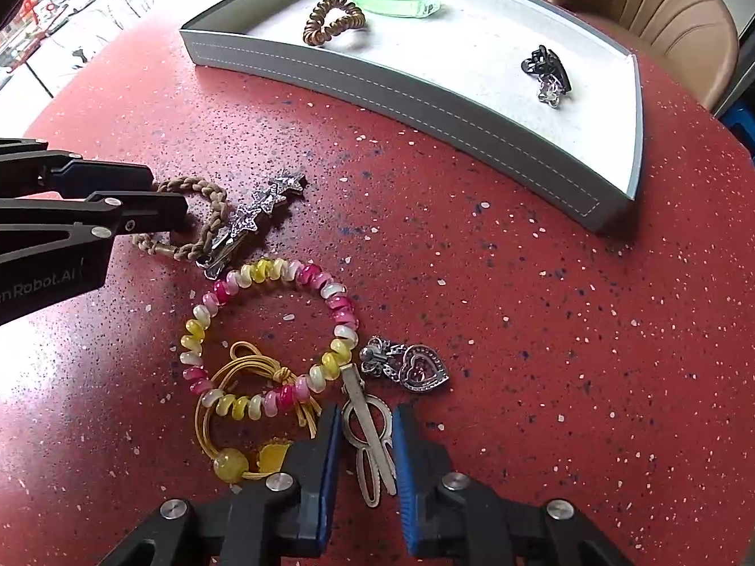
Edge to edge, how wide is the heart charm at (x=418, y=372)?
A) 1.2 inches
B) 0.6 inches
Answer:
B
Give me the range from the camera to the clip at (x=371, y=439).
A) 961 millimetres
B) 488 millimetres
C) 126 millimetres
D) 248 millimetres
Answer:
C
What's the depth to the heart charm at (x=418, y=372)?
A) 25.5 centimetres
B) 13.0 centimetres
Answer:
B
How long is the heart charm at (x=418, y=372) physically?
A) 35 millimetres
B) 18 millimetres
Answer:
A
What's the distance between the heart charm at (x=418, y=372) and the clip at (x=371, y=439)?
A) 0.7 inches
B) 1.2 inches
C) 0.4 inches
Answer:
B
